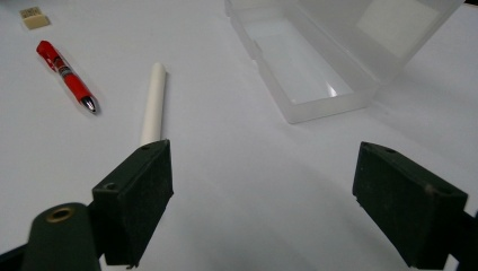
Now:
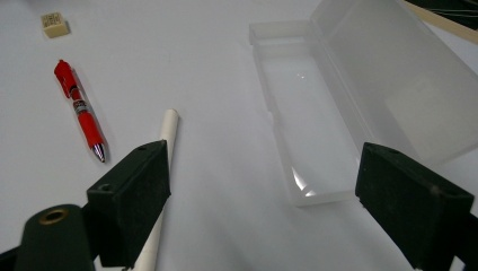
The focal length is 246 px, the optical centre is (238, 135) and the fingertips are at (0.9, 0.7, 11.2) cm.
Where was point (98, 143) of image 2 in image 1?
[86, 96]
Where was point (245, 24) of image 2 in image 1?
[220, 3]
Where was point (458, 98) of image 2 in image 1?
out of view
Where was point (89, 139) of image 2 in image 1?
[77, 93]
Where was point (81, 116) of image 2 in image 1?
[67, 78]
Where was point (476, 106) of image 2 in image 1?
out of view
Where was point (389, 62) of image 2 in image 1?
out of view
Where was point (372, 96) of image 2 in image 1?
[346, 27]
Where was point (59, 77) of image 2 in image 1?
[42, 53]
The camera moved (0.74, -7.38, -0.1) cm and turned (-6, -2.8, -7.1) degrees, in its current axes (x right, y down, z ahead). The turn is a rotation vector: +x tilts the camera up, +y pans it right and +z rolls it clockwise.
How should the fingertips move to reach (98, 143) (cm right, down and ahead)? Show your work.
In image 1: (86, 96)
Lens distortion: small
With the camera's turn undone = (86, 96) rotated by (6, 2.8, 7.1) degrees = (106, 53)
Disparity in y = 53 − 143 = -90 px
Pixels from centre = 53 − 135 = -82 px
Depth = (focal length × move down − pixels from centre × move ahead) / disparity = (246 × (-7.38) − (-82) × (-0.1)) / (-90) = (-1815.48 − 8.2) / (-90) = -1823.68 / (-90) = 20.3 cm
Right of the camera ≈ -11.7 cm
Down from the camera ≈ 0.7 cm
Offset = (right, down, depth) − fingertips = (-11.7, 0.7, 20.3) − (0.9, 0.7, 11.2) = (-12.6, 0.0, 9.1) cm
If I closed now, would that point be between the fingertips? no
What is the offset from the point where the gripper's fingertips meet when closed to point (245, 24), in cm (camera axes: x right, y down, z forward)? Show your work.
In image 1: (220, 3)
Lens distortion: small
With the camera's turn undone = (220, 3) rotated by (6, 2.8, 7.1) degrees = (250, -33)
Disparity in y = -33 − 24 = -57 px
Pixels from centre = -33 − 135 = -168 px
Depth = (focal length × move down − pixels from centre × move ahead) / disparity = (246 × (-7.38) − (-168) × (-0.1)) / (-57) = (-1815.48 − 16.8) / (-57) = -1832.28 / (-57) = 32.1 cm
Right of the camera = (x − centre x) × depth / focal length = (245 − 238) × 32.1 / 246 = 0.9 cm
Down from the camera = (y − centre y) × depth / focal length = (24 − 135) × 32.1 / 246 = -14.5 cm
Offset = (right, down, depth) − fingertips = (0.9, -14.5, 32.1) − (0.9, 0.7, 11.2) = (0.0, -15.2, 20.9) cm
If I closed now, would that point be between the fingertips? no
